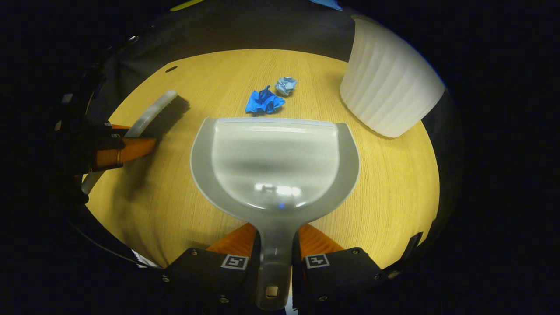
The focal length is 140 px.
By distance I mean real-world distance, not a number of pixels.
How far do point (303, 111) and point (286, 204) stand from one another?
0.579 feet

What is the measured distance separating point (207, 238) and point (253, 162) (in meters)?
0.14

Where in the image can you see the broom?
(155, 116)

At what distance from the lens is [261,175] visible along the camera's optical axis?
0.17 metres

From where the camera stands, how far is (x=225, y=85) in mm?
255

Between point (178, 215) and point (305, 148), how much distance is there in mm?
212

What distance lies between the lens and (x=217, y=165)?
0.539 ft

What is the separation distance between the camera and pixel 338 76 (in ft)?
0.96

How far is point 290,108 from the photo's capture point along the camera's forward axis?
0.23 meters

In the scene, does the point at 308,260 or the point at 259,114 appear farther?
the point at 259,114

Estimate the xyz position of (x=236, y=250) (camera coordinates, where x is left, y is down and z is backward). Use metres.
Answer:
(0.033, 0.075, -0.080)

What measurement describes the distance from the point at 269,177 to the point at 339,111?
0.640ft

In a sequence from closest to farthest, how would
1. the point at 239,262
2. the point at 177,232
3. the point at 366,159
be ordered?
the point at 239,262 → the point at 177,232 → the point at 366,159

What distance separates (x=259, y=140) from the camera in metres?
0.18

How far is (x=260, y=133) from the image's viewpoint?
0.581ft

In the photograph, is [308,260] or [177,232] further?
[177,232]

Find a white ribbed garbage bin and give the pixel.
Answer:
[387,83]

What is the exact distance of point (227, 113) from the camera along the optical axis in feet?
0.72

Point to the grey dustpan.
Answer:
[273,162]

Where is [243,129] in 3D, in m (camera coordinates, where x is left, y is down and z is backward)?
(0.050, -0.048, -0.177)
